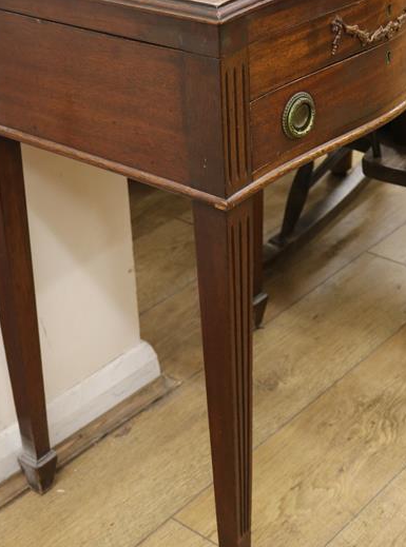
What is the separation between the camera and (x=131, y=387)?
188 centimetres

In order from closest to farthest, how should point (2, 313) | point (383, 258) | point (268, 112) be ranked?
point (268, 112) → point (2, 313) → point (383, 258)

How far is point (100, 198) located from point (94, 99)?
0.49 meters

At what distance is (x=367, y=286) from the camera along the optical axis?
2216 mm

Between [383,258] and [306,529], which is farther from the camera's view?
[383,258]

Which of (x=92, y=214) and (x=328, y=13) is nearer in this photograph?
(x=328, y=13)

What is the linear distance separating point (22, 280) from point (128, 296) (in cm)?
32

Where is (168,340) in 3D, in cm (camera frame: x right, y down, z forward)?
(-7, 13, 207)

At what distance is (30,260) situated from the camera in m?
1.54

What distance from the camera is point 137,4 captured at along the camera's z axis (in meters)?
1.10

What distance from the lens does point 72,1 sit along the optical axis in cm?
118

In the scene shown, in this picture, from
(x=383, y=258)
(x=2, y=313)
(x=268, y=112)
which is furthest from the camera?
(x=383, y=258)

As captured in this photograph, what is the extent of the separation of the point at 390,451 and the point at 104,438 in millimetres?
477

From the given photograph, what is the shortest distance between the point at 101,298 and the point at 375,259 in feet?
2.50

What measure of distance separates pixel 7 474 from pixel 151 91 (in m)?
0.80

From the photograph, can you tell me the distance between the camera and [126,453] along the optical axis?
1.77 meters

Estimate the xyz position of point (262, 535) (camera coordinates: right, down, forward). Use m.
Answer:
(0.09, 0.39, 1.59)

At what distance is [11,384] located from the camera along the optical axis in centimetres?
166

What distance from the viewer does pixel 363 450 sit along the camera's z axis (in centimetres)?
175

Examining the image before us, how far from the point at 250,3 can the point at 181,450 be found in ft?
2.99

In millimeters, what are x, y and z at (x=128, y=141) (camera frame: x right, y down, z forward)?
(-85, -150, 1205)

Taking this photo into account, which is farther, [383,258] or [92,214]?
[383,258]

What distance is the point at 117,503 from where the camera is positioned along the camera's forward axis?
1.66 metres
